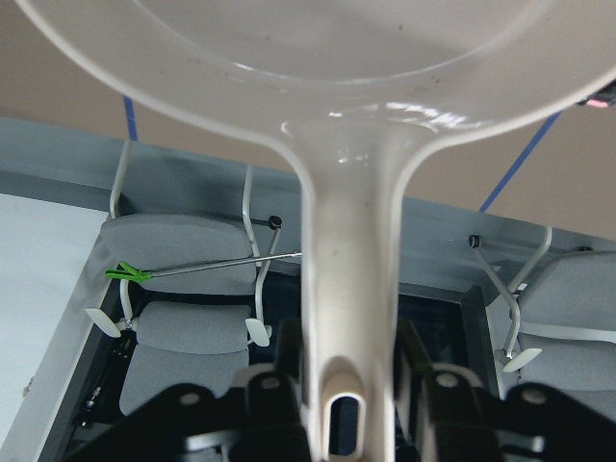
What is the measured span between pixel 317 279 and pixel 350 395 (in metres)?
0.040

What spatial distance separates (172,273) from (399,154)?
156.4cm

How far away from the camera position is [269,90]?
0.167 meters

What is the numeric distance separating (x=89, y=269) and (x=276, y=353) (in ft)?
5.964

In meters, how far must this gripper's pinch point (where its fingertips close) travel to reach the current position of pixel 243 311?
1.610

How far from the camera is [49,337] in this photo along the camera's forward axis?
1.552 m

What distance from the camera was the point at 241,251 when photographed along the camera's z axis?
1494 mm

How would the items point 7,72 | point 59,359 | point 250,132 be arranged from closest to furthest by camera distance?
point 250,132 < point 7,72 < point 59,359

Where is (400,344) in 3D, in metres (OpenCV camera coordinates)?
(0.025, 0.034, 0.135)

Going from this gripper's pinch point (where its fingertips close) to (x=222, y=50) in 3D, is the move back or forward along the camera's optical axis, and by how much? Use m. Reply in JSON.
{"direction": "forward", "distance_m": 0.020}

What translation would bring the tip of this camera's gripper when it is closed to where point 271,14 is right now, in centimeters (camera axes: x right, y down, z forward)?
(-2.9, -12.3, 1.7)

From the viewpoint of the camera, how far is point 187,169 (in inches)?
71.45

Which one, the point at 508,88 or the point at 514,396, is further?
the point at 508,88

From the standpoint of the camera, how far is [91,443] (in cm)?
8.8

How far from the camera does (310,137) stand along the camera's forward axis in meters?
0.144

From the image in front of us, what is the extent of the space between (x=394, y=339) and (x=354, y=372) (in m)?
0.018

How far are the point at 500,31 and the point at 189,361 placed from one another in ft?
5.585

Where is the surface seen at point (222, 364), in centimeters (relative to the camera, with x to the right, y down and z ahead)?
(-34.8, 50.3, 167.8)

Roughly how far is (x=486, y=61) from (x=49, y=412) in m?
1.880

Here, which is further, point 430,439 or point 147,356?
point 147,356

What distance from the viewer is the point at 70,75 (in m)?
0.506

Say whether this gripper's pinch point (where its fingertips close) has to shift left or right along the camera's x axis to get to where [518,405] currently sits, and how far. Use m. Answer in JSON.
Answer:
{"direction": "right", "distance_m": 0.035}

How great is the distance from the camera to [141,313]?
1.708 meters

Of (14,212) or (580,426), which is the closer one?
(580,426)

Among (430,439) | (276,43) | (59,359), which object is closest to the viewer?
(430,439)

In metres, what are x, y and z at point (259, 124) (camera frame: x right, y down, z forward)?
(-0.018, -0.033, 0.142)

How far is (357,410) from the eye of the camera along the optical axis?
6.10 inches
